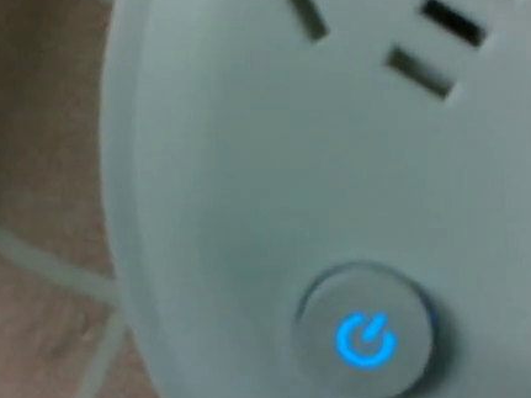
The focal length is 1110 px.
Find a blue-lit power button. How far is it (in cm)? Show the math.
Pixel: (362, 328)
Edges: (300, 309), (432, 353)
Span in pixels = sqrt((432 - 300)^2 + (353 - 309)^2) = 139 px
True span: about 1.5 cm
Distance = focal length * true span / span in pixels = 1110 * 1.5 / 139 = 12.0 cm
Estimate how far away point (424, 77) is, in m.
0.119
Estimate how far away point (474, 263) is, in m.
0.122
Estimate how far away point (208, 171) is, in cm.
12.4
